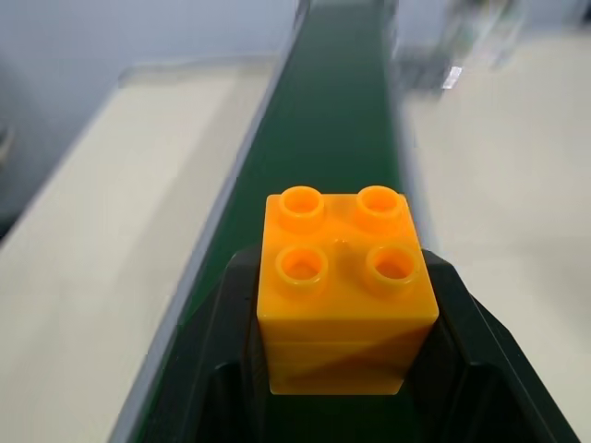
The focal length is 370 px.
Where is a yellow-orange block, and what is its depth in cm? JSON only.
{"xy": [345, 295], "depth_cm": 6.5}
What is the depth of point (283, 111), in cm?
21.8
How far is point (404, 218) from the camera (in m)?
0.077
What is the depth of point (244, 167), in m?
0.181
